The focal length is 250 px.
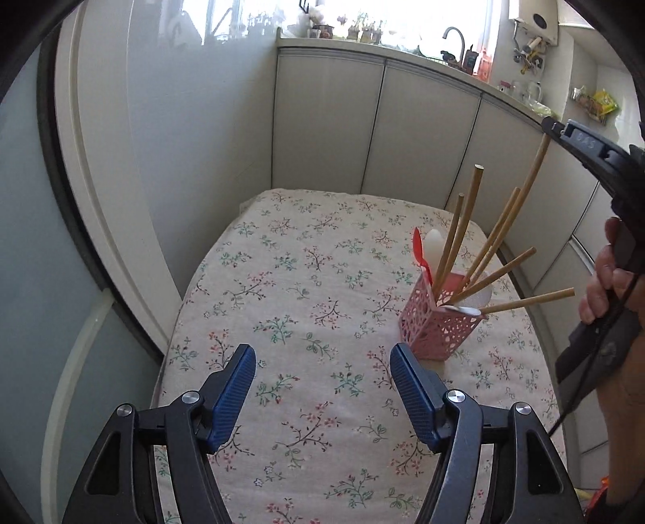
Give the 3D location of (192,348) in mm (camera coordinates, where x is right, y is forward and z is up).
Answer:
(-163, 269, -80)

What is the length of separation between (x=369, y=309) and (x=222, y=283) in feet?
0.723

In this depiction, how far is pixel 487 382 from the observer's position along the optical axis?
0.286m

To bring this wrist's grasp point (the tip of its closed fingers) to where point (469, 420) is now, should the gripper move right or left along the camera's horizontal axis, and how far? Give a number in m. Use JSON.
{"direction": "right", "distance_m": 0.045}

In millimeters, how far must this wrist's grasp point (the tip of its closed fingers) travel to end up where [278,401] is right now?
164

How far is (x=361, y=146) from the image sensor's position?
2.921ft

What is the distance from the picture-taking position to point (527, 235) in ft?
2.852

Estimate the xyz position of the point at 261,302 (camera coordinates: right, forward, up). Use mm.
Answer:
(-88, 343, -27)

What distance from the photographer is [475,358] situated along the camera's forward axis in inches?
12.31

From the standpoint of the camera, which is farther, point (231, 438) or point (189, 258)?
point (189, 258)

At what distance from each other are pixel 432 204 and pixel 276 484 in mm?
1155

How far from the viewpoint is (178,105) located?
31.4cm

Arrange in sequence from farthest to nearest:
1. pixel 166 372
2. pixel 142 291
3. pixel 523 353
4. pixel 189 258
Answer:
1. pixel 189 258
2. pixel 523 353
3. pixel 166 372
4. pixel 142 291

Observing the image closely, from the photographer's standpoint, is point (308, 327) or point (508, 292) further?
point (508, 292)

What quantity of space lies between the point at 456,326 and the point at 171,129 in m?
0.547

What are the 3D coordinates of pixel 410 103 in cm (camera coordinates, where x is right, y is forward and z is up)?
(33.1, 72.3, 68.5)

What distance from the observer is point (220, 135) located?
20.03 inches

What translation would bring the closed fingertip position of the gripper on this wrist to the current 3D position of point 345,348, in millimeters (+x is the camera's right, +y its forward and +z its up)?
(28, 178, -49)

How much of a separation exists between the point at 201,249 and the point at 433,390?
61.1 cm

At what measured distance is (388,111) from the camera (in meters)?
0.762

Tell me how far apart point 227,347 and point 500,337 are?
0.426m

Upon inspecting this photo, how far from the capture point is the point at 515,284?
0.951m

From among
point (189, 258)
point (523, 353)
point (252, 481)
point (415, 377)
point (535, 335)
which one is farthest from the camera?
point (189, 258)

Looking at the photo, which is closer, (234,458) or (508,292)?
(234,458)

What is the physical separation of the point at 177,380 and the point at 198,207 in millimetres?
417

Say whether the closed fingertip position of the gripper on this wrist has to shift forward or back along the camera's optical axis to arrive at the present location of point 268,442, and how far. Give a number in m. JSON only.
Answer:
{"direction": "forward", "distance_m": 0.087}

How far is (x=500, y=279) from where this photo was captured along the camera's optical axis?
1.467ft
